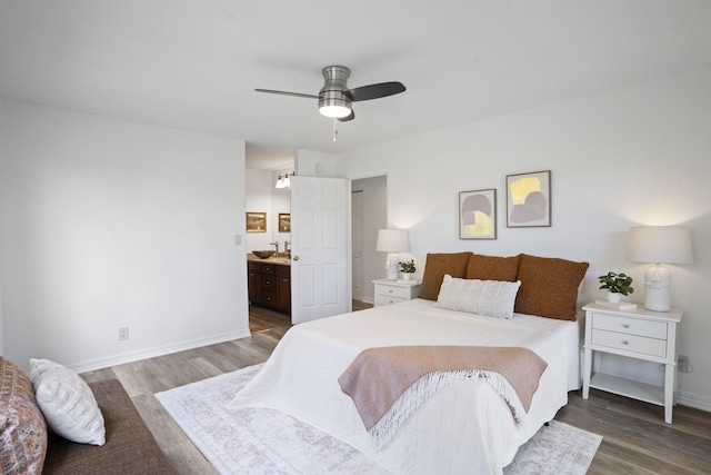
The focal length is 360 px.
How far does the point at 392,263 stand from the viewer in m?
4.44

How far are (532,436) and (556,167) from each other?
7.46ft

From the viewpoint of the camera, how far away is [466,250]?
3963 millimetres

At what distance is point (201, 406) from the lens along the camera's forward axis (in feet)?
8.82

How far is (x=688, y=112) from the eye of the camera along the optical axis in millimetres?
2672

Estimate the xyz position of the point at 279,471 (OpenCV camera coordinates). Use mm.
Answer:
(-417, 1278, 1991)

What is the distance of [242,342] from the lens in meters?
4.31

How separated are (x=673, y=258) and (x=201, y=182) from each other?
434cm

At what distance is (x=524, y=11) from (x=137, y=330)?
4.23 metres

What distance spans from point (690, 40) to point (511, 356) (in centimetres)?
221

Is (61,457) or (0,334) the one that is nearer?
(61,457)

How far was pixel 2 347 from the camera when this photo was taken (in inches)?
120

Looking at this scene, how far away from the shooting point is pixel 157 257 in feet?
12.7

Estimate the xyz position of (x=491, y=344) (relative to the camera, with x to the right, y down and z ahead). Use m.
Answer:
(0.84, 0.66, 2.25)

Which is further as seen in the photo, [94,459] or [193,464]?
[193,464]

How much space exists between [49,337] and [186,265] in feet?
4.31

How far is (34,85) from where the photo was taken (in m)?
2.80

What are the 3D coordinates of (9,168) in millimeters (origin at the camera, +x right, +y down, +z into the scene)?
(-2938, -585, 3086)

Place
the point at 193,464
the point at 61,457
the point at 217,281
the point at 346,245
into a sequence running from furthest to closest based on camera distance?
the point at 346,245
the point at 217,281
the point at 193,464
the point at 61,457

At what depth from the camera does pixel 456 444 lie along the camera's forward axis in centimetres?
169

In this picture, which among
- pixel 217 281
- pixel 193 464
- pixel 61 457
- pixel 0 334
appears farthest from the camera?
pixel 217 281

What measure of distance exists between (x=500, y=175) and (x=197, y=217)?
3329 millimetres

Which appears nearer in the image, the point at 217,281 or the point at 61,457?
the point at 61,457
